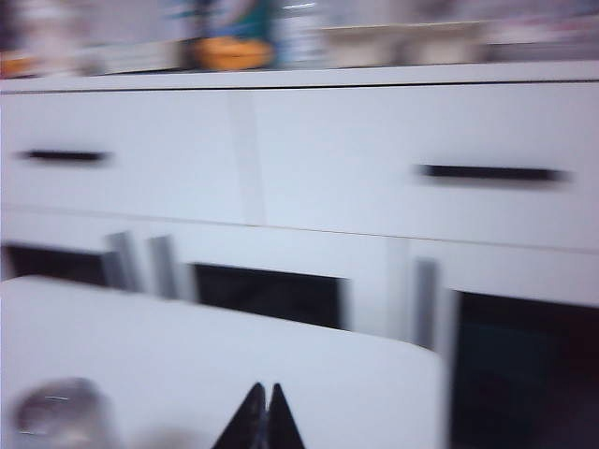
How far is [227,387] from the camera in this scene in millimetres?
475

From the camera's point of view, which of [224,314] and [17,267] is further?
[17,267]

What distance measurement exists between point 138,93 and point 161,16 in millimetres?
163

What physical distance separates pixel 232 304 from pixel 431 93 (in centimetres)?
43.4

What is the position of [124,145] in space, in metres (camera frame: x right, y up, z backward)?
(-0.267, 0.115, -0.634)

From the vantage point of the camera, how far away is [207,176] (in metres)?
0.612

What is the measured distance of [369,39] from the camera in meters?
0.501

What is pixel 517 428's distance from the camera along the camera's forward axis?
0.613m

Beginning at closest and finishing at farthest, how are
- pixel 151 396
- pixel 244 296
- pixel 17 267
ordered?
1. pixel 151 396
2. pixel 244 296
3. pixel 17 267

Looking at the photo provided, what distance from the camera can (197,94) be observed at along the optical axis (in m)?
0.569

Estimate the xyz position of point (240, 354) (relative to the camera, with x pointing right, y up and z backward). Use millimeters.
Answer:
(-80, -163, -527)

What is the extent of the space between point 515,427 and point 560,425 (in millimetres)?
59

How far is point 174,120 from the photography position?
59.3cm

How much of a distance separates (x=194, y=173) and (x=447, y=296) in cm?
39.2

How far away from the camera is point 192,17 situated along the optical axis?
65.5cm

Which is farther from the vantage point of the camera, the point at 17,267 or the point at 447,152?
the point at 17,267

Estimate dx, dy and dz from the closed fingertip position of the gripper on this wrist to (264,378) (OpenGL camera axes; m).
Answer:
(-0.037, -0.140, -0.392)

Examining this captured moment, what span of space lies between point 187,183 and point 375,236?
0.931ft

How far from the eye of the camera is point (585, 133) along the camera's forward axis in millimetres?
453

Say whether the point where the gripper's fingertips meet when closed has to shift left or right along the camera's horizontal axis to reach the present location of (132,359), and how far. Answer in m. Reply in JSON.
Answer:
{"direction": "left", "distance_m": 0.202}

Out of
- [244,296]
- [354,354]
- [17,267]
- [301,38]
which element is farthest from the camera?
[17,267]

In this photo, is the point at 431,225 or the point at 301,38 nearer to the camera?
the point at 431,225

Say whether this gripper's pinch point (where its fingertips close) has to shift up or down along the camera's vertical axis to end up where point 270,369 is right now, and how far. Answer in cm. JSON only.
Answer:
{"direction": "down", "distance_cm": 13.4}

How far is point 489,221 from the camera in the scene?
1.693 feet

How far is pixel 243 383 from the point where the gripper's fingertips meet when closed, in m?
0.415

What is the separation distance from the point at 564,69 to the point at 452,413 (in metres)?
0.487

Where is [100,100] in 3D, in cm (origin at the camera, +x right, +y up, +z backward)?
(-29.4, 17.7, -61.6)
